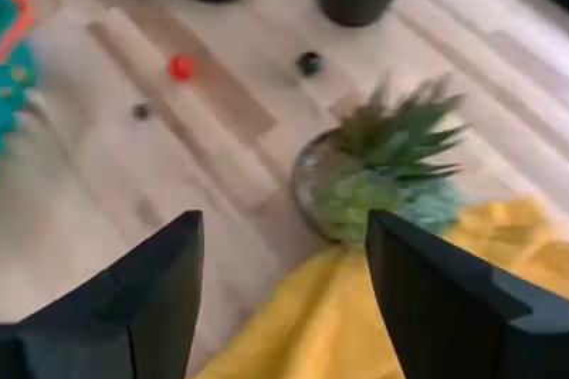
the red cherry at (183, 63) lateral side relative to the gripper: left
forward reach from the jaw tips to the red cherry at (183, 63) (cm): 37.2
